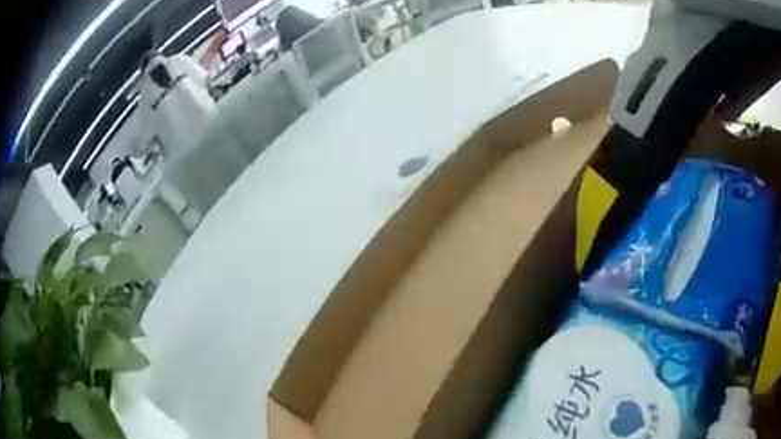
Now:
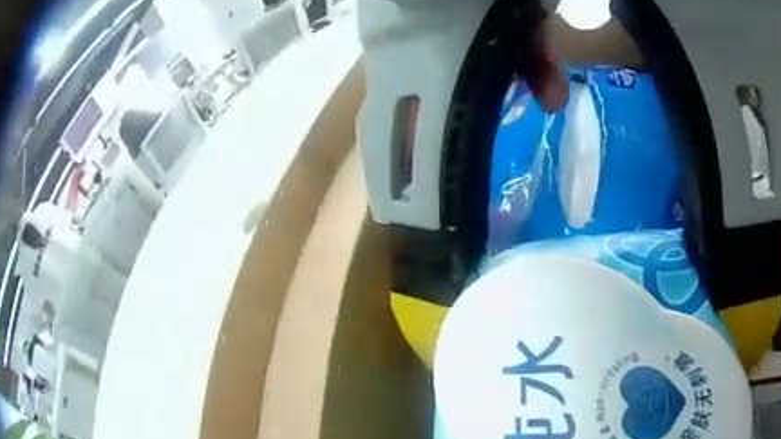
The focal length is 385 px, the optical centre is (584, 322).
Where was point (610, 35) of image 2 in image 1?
[757, 147]
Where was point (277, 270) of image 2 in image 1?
[433, 227]
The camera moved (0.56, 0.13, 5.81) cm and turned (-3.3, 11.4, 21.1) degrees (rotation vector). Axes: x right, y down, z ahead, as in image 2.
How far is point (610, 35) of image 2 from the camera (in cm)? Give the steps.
In image 1: (757, 147)
Lens distortion: too large to triangulate
Depth ≈ 16.4 cm
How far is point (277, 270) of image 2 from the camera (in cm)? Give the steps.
In image 1: (433, 227)
Lens distortion: too large to triangulate
Depth ≈ 18.5 cm
